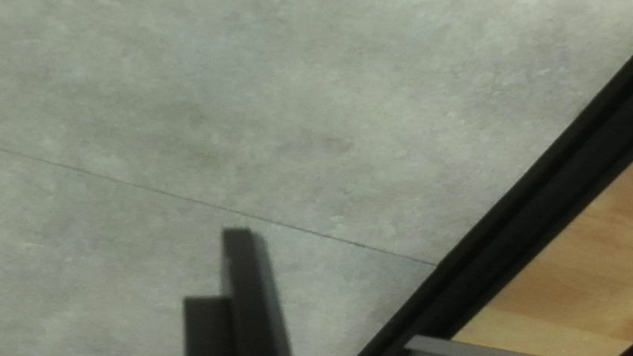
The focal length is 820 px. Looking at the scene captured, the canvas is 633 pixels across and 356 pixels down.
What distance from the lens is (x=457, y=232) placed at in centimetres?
37.9

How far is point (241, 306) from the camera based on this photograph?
0.397 feet

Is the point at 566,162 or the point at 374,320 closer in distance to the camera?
the point at 566,162

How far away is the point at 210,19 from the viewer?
0.280m

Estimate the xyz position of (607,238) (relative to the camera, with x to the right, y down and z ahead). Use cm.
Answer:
(13.5, 3.0, 41.1)

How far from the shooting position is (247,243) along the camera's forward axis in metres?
0.139

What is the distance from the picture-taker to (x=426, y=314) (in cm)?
39.4

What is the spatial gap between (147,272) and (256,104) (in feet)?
0.317

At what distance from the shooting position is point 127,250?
1.117 ft

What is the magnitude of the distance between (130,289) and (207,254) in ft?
0.127

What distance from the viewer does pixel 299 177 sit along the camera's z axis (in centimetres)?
33.7

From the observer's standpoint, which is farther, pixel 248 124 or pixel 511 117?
pixel 511 117

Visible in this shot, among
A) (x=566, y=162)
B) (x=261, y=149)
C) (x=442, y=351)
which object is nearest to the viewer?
(x=261, y=149)

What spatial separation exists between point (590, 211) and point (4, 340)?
0.274 m

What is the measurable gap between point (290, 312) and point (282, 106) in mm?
121

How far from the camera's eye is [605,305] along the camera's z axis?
1.467 ft

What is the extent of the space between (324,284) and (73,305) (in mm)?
115

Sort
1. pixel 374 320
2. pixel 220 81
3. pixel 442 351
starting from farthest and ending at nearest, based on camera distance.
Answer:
pixel 374 320 > pixel 442 351 > pixel 220 81

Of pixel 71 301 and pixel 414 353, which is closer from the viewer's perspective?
pixel 71 301

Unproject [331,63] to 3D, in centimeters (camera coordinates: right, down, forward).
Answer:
(0.5, -4.1, 30.4)

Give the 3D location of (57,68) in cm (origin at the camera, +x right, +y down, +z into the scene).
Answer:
(-8.9, -3.8, 27.7)

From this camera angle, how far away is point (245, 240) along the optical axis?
0.141 m

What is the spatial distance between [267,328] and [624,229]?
12.82 inches
